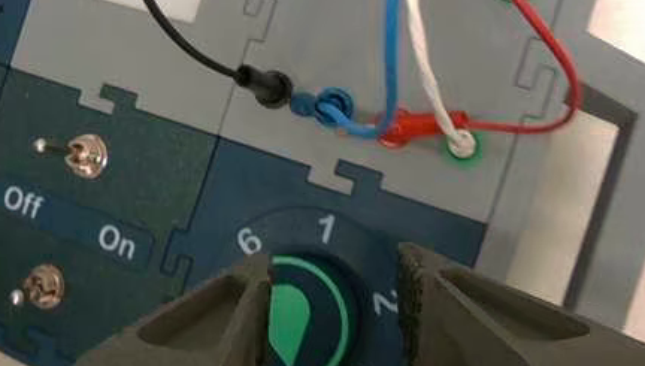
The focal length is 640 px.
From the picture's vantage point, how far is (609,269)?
0.648ft

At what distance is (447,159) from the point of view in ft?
0.69

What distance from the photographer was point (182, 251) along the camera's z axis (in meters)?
0.23

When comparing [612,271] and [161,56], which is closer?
[612,271]

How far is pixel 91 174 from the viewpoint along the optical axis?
241 millimetres

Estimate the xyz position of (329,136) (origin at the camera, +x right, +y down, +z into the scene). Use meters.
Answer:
(0.002, -0.016, 0.220)

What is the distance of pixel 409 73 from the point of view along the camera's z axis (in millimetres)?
215

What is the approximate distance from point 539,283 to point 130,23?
0.19 meters

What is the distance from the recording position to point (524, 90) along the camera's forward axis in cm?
20.6

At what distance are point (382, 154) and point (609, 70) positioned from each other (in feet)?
0.25

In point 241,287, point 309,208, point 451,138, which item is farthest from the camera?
point 309,208

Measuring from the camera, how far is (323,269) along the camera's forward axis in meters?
0.20

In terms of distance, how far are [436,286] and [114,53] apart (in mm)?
179

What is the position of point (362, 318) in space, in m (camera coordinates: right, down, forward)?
(0.013, 0.045, 0.215)

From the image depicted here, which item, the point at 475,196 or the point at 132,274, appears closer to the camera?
the point at 475,196

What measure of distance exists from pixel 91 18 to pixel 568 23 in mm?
176

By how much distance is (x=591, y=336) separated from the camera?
0.298 ft

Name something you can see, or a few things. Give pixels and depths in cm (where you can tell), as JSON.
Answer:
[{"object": "green knob", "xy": [306, 338], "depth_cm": 19.8}, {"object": "red wire", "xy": [541, 26]}, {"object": "toggle switch", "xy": [87, 153], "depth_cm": 23.8}, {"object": "white wire", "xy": [420, 45]}]
